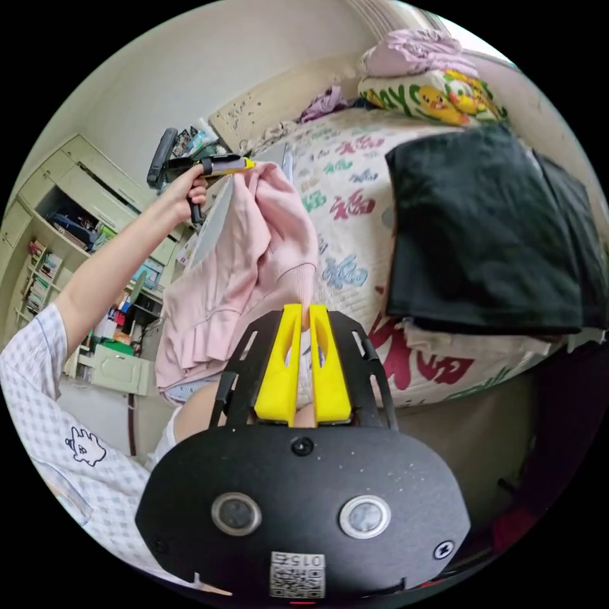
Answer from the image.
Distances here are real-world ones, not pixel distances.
the spot at pixel (343, 243) ↔ the spot at pixel (351, 343) distance: 32cm
closer: the spot at pixel (183, 242) or the spot at pixel (382, 167): the spot at pixel (382, 167)
lens-to-spot at pixel (346, 239) distance: 36cm
the spot at pixel (382, 167) to the spot at pixel (177, 391) straight line: 86cm
sensor-to-spot at pixel (177, 391) distance: 39cm
sensor-to-spot at pixel (343, 243) distance: 36cm
range to the spot at pixel (421, 291): 20cm
the spot at pixel (351, 343) z distance from camera: 9cm
